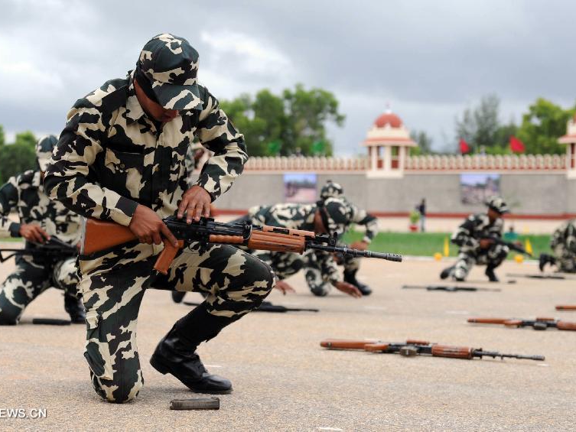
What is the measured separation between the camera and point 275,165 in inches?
2390

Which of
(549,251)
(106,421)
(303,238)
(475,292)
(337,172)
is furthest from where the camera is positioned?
(337,172)

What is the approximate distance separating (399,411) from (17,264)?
605 centimetres

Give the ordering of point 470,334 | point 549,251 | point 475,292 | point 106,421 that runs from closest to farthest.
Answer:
point 106,421 < point 470,334 < point 475,292 < point 549,251

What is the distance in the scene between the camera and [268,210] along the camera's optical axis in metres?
13.7

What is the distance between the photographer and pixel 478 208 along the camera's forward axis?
55199 mm

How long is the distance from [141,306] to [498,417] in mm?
7698

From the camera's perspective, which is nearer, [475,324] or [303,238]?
[303,238]

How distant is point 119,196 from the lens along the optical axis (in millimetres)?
5925

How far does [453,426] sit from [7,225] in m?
6.27

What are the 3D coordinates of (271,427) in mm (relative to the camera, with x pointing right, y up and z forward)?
(-85, -1064, 5347)

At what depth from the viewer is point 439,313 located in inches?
512

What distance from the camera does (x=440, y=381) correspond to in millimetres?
7233

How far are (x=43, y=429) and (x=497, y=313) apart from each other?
872 cm

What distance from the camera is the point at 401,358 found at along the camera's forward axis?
8.43 metres

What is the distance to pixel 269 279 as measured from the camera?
629 cm

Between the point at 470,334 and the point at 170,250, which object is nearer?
the point at 170,250

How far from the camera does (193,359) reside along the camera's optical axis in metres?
6.33

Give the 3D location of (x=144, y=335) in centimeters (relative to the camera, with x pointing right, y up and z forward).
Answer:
(-132, -110, 979)

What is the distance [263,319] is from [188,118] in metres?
5.87

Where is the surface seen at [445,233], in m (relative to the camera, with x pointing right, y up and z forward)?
(6.47, -0.72, 43.68)

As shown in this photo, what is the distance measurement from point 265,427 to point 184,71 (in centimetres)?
194
